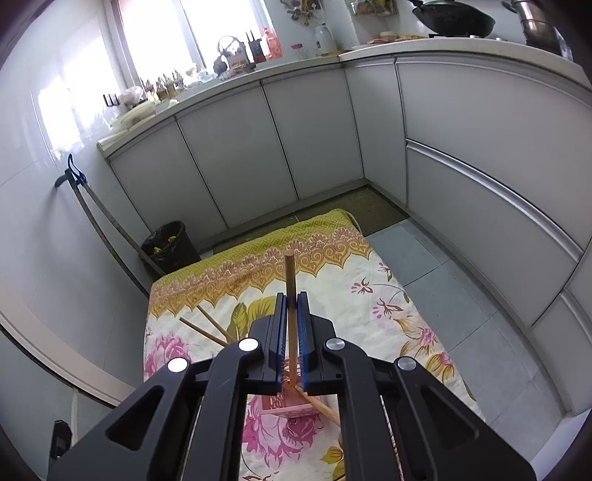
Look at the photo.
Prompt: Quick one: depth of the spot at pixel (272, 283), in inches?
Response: The depth is 19.6 inches.

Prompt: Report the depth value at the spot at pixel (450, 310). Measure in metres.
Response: About 0.600 metres.

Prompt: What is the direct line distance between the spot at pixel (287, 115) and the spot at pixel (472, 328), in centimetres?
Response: Straight line: 110.2 centimetres.

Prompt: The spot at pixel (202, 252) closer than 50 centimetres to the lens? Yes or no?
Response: no

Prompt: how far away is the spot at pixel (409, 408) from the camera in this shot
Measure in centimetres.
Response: It's roughly 4.8 centimetres from the lens.

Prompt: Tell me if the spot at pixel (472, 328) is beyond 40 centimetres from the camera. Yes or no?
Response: yes

